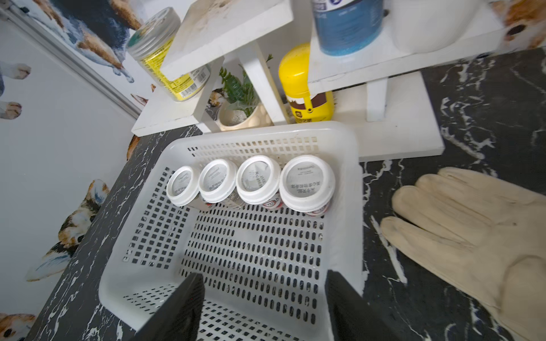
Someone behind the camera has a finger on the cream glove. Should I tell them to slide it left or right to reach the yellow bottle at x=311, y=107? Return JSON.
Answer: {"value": "left"}
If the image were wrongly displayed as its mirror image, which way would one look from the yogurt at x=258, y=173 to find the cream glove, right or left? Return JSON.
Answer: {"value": "left"}
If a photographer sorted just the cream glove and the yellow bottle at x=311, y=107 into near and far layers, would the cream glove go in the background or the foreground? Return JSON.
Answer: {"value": "the foreground"}
